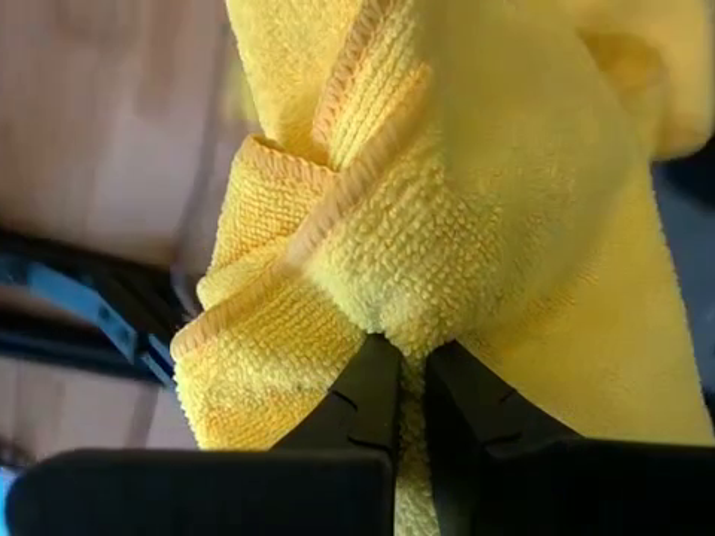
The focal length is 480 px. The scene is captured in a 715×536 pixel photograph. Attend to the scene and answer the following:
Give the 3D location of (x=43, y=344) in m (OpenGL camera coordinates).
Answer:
(-0.182, -0.045, -0.280)

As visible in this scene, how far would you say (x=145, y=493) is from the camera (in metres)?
0.037

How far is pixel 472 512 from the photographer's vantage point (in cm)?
6.0

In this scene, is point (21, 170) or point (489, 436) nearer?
point (489, 436)

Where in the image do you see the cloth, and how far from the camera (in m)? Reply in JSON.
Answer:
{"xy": [481, 224], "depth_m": 0.097}

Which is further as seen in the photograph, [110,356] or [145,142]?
[110,356]

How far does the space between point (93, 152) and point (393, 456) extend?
0.254m

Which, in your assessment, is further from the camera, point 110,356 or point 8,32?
point 110,356

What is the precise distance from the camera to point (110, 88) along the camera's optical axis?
0.242 metres

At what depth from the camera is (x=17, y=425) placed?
0.326 meters

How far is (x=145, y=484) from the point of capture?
36 millimetres

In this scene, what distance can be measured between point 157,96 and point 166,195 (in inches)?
2.08

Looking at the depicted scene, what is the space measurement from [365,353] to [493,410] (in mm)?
29

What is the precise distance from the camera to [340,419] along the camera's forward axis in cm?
6.6

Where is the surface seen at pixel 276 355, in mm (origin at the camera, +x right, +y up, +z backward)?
(-17, -18, -101)

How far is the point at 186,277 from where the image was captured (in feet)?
0.951

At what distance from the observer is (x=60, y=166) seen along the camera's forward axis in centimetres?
25.6
